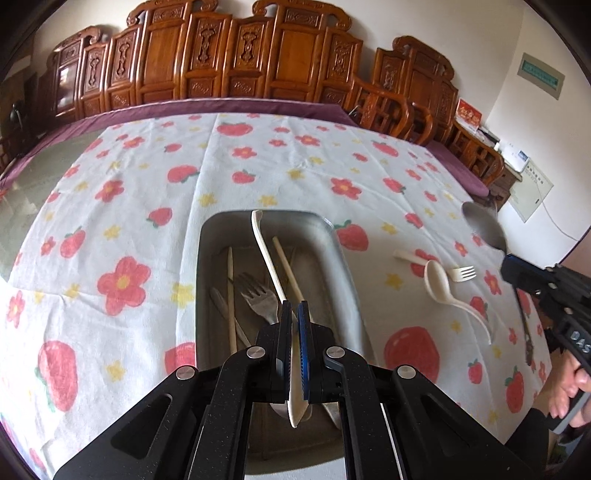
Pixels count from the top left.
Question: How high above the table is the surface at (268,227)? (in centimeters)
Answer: 3.3 centimeters

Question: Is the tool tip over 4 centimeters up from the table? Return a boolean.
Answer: true

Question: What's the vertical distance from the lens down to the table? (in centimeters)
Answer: 19.8 centimeters

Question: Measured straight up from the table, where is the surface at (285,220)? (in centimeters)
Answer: 4.3 centimeters

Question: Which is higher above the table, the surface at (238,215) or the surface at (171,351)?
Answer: the surface at (238,215)

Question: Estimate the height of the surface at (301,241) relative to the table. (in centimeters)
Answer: 1.6 centimeters

